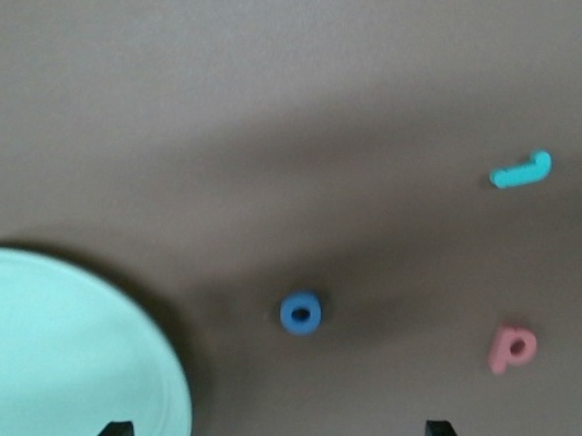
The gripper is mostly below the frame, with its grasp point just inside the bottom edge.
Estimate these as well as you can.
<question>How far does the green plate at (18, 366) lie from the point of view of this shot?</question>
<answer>290 millimeters.</answer>
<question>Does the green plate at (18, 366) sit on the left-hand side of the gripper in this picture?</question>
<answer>Yes.</answer>
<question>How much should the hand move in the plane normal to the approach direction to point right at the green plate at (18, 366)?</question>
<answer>Left: 165 millimeters and down: 20 millimeters.</answer>
